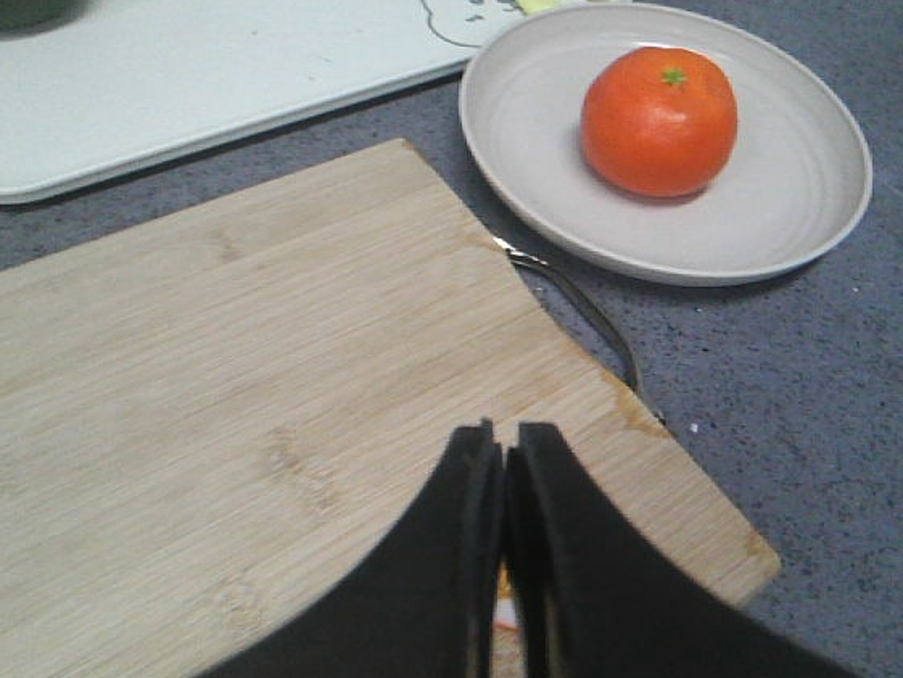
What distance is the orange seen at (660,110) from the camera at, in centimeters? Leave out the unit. 34.4
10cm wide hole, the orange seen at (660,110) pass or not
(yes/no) Yes.
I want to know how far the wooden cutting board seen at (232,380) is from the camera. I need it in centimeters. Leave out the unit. 27.6
